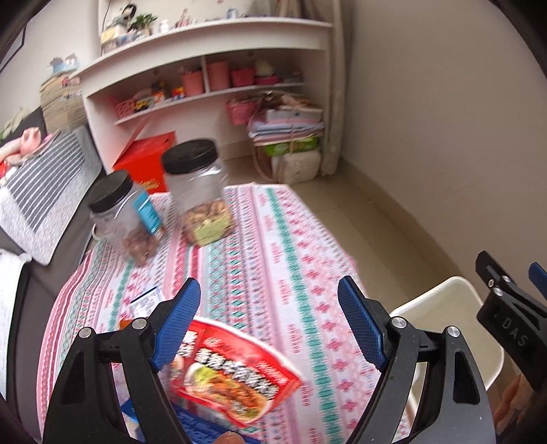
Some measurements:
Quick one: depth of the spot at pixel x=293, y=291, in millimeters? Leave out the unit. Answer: 290
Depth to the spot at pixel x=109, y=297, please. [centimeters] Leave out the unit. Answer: 28.3
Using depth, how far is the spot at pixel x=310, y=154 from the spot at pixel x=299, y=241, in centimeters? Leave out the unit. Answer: 64.5
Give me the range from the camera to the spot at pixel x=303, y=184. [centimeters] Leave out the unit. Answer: 95.8
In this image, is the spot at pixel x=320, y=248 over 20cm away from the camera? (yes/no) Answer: yes
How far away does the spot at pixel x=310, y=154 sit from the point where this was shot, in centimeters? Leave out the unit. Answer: 88.4
